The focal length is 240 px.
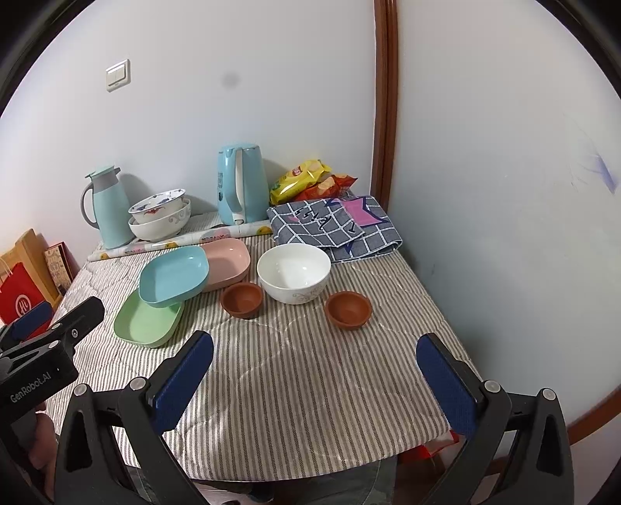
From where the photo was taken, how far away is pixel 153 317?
1.184 feet

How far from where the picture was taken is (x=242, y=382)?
287 mm

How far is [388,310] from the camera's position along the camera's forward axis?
1.288ft

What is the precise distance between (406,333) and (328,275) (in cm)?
15.8

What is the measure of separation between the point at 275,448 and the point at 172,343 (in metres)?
0.231

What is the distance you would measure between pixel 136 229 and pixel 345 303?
542mm

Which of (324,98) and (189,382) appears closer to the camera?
(189,382)

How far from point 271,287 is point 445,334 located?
29.7 centimetres

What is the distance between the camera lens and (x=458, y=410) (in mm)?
64

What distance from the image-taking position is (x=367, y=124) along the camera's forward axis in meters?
0.650

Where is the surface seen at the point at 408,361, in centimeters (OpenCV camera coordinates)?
(13.8, 14.2, 31.3)

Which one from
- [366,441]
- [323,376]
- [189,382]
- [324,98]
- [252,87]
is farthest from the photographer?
[324,98]

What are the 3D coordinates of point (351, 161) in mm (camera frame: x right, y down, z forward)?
(116, -334, 717)

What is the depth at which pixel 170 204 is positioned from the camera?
515 mm

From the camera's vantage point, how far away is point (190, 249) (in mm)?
432

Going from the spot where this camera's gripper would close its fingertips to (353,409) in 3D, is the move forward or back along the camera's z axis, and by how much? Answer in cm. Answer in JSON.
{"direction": "forward", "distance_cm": 13.3}

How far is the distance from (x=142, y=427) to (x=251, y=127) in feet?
2.346

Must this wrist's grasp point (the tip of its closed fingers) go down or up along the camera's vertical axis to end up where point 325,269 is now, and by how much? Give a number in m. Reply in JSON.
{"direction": "up", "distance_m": 0.029}

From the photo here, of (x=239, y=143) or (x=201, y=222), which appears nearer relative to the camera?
(x=239, y=143)

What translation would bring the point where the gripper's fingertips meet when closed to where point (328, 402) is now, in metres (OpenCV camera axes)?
(0.016, 0.139, 0.141)

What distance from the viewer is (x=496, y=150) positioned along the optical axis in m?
0.298

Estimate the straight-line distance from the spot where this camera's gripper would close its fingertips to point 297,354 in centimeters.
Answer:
21.8

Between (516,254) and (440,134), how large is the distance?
317 millimetres

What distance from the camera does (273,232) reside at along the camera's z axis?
1.757ft

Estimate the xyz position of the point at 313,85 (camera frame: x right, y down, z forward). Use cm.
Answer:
(-0.4, -51.8, 54.8)

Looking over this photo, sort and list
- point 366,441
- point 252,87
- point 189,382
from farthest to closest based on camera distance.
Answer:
point 252,87, point 366,441, point 189,382

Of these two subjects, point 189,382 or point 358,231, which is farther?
point 358,231
